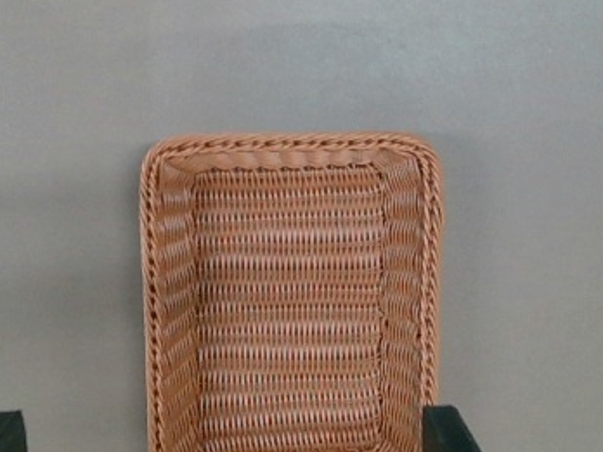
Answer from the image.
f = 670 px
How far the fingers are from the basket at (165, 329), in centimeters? 42 cm.
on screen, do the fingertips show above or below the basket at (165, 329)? Below.
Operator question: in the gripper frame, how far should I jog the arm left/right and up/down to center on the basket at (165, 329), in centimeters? 7 cm to the left, 12 cm down.
